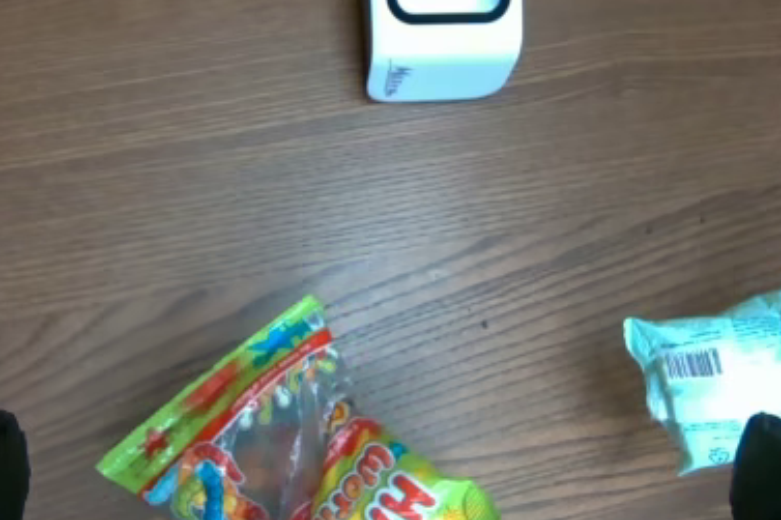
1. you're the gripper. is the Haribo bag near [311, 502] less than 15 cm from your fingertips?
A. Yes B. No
B.
